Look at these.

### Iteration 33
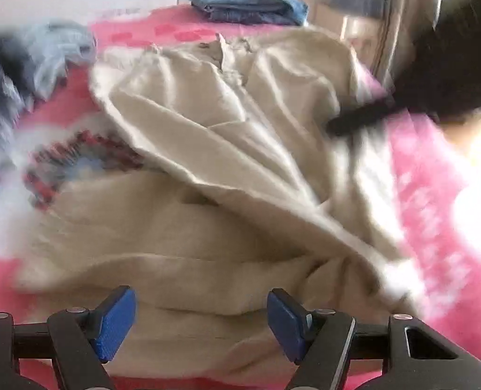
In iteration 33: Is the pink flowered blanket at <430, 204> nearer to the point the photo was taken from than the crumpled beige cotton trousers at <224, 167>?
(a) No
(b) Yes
a

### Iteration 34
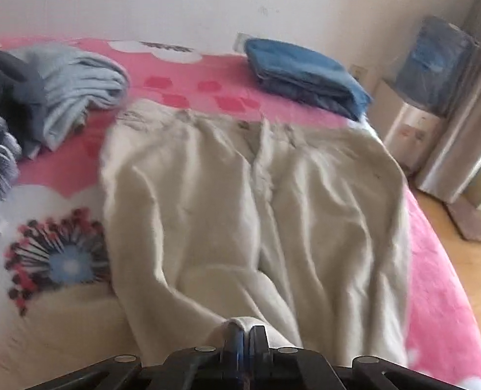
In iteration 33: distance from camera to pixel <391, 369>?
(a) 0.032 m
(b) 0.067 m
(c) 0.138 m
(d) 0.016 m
b
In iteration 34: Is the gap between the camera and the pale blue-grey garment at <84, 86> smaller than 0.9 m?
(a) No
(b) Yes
b
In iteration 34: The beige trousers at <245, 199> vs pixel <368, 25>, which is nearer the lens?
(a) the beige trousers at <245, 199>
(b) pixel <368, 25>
a
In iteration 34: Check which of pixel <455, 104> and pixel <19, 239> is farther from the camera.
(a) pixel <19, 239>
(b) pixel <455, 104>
b
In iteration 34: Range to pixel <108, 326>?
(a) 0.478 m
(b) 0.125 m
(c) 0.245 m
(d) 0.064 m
c
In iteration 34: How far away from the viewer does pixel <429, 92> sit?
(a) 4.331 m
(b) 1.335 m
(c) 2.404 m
b
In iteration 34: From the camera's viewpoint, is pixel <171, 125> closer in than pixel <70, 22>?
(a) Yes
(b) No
a
